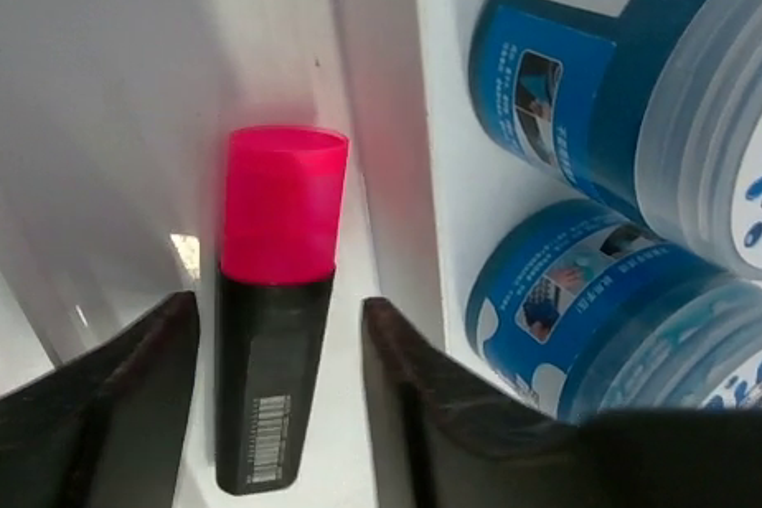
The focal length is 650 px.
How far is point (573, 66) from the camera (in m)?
0.130
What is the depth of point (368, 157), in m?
0.155
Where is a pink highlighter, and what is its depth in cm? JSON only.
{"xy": [286, 170], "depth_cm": 13.3}
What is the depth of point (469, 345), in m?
0.211
